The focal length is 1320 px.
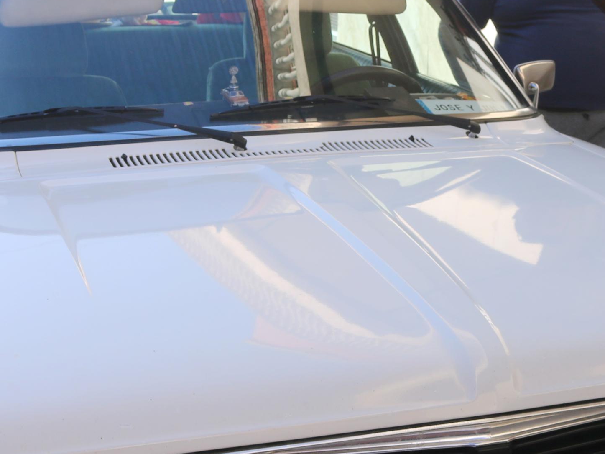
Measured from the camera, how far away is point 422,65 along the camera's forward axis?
410cm

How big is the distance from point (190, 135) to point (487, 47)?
113 cm

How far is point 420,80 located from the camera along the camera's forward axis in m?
4.06

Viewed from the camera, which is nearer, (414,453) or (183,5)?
(414,453)

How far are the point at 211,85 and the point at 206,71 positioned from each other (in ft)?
0.15

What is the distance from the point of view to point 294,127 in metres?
3.74

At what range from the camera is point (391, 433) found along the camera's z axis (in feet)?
7.95

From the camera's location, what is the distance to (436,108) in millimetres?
3985

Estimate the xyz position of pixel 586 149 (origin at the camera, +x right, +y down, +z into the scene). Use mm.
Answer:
(860, -235, 3930)

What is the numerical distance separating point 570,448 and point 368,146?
1338 millimetres

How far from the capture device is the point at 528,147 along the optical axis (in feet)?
12.6

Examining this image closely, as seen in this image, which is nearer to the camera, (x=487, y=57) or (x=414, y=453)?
(x=414, y=453)

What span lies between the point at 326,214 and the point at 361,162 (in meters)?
0.49

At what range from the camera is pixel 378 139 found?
12.4 feet

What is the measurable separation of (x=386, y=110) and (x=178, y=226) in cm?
107

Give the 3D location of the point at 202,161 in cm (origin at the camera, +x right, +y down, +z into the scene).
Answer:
(-26, -17, 353)

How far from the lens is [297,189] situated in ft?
10.9

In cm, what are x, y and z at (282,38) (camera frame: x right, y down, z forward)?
(-6, -55, 387)

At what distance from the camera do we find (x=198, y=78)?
12.4 feet

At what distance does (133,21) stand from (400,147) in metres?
0.83
